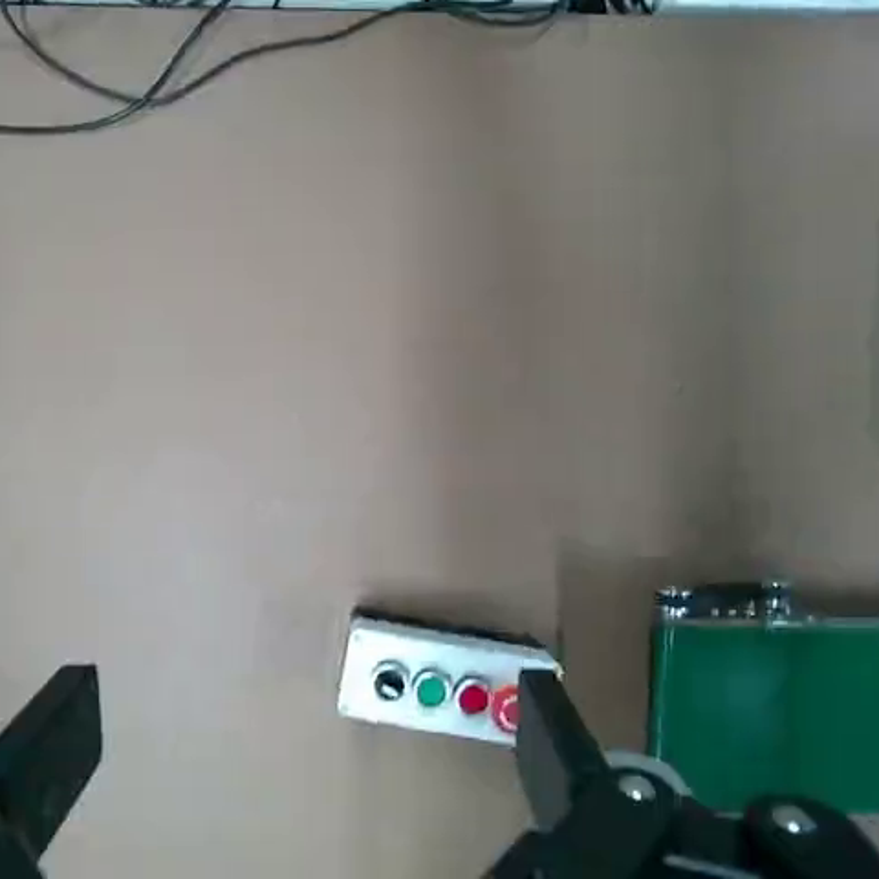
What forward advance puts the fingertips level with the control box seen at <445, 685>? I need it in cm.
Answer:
38
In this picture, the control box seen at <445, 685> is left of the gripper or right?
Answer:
right
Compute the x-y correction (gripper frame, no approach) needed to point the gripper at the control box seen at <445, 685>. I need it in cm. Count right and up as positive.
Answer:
(8, -18)
